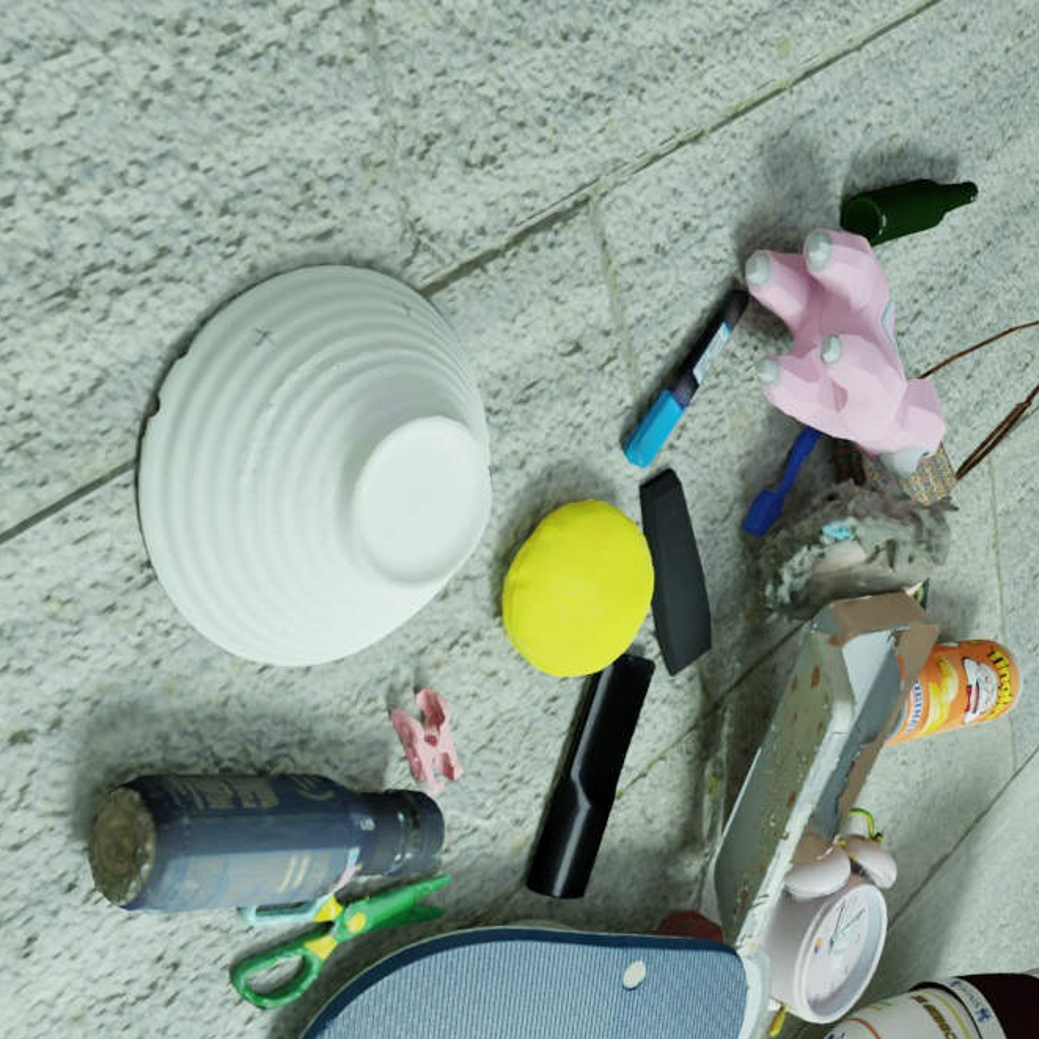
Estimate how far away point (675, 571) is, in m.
0.821
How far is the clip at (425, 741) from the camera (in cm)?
71.1
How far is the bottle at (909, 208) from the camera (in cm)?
89.7
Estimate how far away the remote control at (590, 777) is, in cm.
81.0
